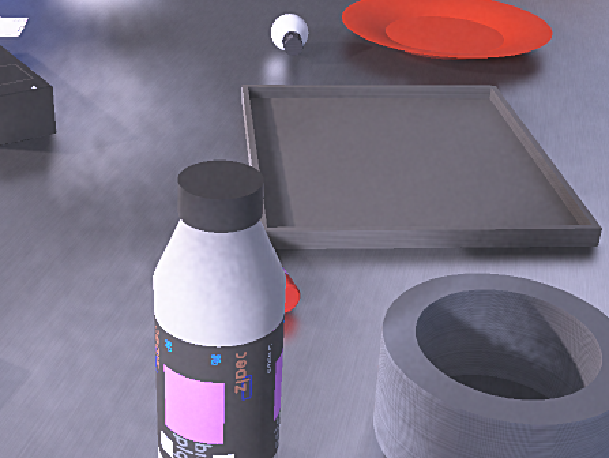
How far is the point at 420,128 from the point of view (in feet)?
2.31

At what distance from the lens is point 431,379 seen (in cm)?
38.2

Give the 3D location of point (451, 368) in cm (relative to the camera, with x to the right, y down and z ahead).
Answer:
(6.9, 6.5, 45.9)

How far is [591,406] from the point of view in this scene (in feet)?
1.22

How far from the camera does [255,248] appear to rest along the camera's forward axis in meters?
0.34

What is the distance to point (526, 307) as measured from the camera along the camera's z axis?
17.32 inches

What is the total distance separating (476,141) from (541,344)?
10.72 inches

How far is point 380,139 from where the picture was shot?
68.5cm

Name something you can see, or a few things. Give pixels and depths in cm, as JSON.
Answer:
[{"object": "bulb", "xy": [289, 33], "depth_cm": 81.5}, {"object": "tray", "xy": [405, 169], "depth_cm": 64.5}]

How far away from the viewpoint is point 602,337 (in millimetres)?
412

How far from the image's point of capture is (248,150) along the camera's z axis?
2.144ft

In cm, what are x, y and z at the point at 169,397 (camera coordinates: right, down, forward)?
(-5.0, 6.3, 36.2)
